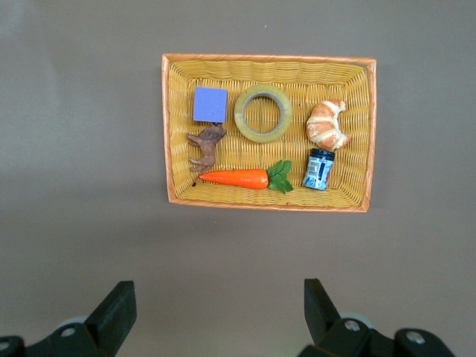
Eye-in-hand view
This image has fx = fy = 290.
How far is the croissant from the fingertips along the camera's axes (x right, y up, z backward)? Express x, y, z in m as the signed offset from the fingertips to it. [0.170, 0.154, -0.385]
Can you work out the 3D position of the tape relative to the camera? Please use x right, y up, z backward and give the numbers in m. [0.055, 0.168, -0.546]
